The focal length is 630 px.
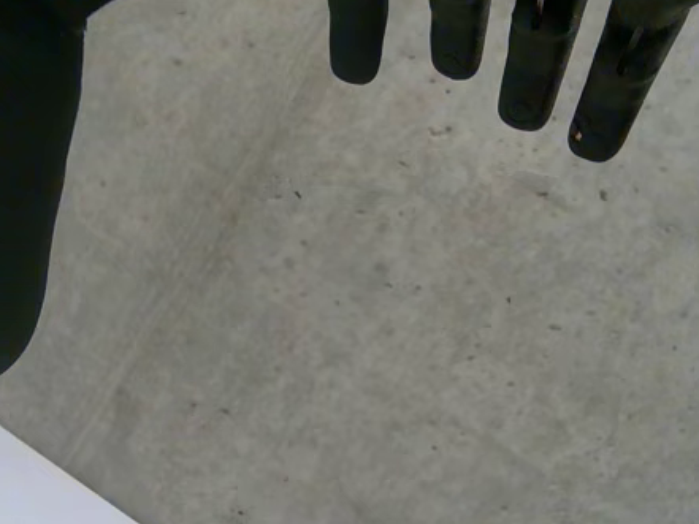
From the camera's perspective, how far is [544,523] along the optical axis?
2.181 feet

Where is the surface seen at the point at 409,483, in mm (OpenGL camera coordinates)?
(67, -247, -683)

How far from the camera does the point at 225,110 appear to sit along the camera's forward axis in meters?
0.740

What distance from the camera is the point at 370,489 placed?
687 mm

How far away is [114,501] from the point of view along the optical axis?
71.5 centimetres

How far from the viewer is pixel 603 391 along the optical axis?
669 mm

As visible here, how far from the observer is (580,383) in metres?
0.672

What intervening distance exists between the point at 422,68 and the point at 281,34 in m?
0.170

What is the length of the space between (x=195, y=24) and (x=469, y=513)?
64.7cm

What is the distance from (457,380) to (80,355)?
17.53 inches

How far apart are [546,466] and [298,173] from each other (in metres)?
0.426

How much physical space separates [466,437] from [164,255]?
405 millimetres

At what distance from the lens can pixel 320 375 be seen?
0.703 metres

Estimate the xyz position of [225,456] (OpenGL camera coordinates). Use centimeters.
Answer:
(-14.3, -22.5, -70.7)

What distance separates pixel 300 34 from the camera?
0.737 m

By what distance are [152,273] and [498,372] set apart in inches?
16.27

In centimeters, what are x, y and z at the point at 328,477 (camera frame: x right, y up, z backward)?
(-2.3, -24.4, -69.3)

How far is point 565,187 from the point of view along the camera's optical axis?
0.690 meters
